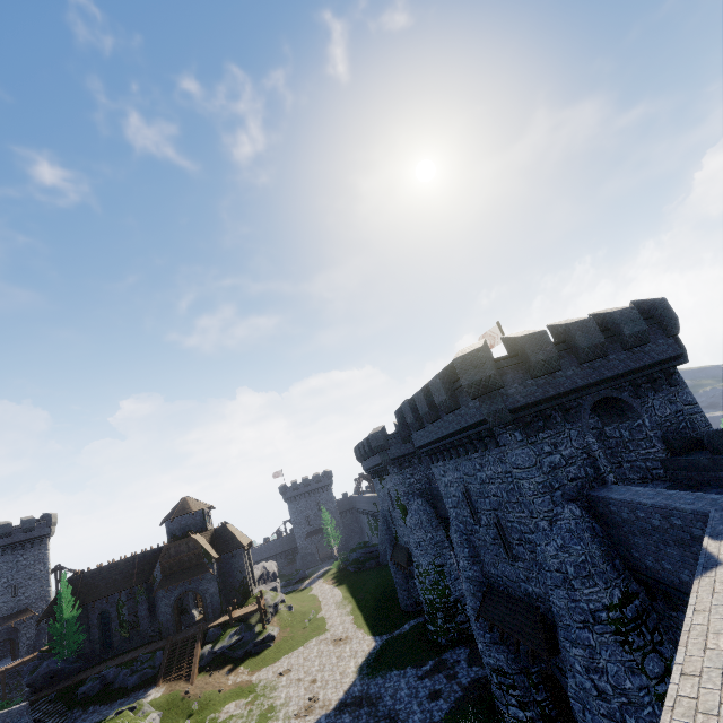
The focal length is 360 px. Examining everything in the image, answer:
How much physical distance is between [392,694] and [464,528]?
1341 cm

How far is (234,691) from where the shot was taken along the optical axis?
99.7 feet

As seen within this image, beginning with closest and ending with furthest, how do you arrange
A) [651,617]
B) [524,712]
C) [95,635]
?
[651,617], [524,712], [95,635]

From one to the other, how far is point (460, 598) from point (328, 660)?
12.7 meters

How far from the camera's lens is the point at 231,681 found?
32.0 meters

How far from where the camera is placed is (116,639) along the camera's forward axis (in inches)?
1577

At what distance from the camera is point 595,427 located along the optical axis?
2017 centimetres

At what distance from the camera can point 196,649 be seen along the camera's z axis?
3488 centimetres

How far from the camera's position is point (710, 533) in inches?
293

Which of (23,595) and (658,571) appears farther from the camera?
(23,595)

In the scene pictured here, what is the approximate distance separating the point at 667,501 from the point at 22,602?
7283cm

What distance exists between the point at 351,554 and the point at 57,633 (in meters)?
38.4

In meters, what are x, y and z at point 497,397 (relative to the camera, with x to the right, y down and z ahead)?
(5.41, 1.41, 14.37)

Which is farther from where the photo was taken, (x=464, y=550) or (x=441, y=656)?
(x=441, y=656)

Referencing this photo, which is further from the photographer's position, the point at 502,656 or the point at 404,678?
the point at 404,678

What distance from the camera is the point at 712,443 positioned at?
13055 mm

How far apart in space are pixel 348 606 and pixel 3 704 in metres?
34.1

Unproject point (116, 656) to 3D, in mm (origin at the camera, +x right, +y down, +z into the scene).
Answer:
(-25794, 31155, 38125)

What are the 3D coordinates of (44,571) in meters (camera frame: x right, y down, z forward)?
(-45.50, 30.09, 51.91)

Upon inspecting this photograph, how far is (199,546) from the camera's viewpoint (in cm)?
4184

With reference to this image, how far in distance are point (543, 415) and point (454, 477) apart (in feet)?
23.8

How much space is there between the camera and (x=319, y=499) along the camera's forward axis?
78438 mm

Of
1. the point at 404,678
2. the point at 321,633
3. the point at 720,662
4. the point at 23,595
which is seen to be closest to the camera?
the point at 720,662
